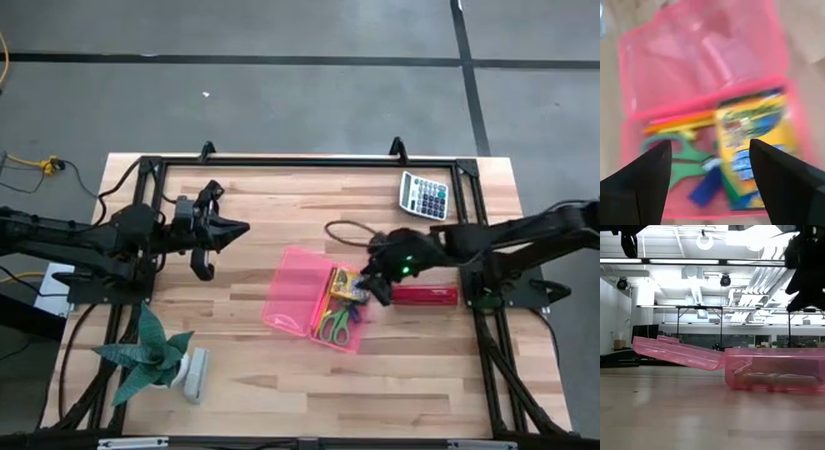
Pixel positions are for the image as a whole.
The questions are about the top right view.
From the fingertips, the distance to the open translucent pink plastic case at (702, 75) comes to 18.1 cm.
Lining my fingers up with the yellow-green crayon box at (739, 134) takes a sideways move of 3.3 cm right.
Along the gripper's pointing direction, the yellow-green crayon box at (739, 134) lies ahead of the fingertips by 8.2 cm.
